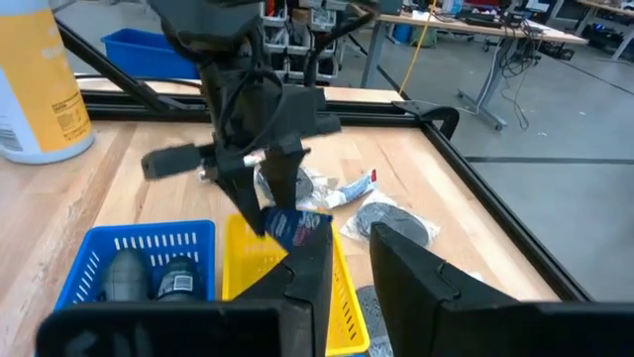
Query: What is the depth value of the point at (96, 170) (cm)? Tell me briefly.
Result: The camera sees the point at (96, 170) at a depth of 43.7 cm.
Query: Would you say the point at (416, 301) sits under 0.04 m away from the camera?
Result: Nope.
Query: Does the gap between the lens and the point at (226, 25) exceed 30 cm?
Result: Nope.
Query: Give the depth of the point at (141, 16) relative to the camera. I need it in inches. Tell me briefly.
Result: Measured from the camera, the point at (141, 16) is 133.4 in away.
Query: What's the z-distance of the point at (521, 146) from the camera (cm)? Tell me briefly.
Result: From the lens, the point at (521, 146) is about 252.7 cm away.
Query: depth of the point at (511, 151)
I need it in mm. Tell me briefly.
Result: Relative to the camera, the point at (511, 151) sits at a depth of 2444 mm.
